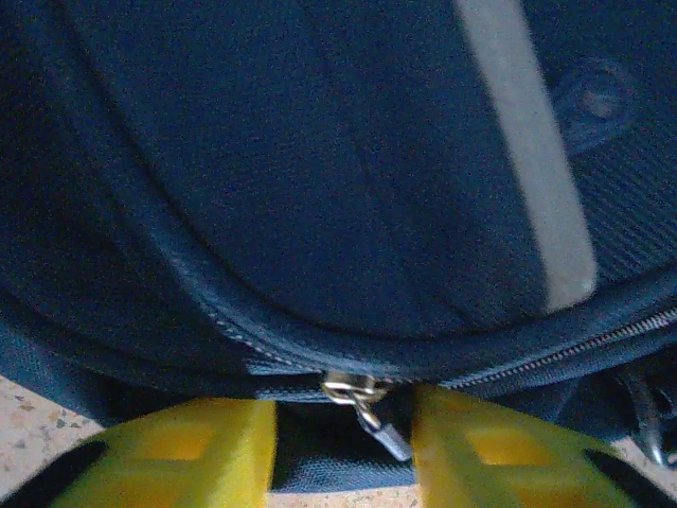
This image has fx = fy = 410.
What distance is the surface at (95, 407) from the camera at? around 8.9 centimetres
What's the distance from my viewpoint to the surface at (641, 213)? around 7.0 centimetres
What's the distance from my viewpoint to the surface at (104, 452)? around 6.1 centimetres
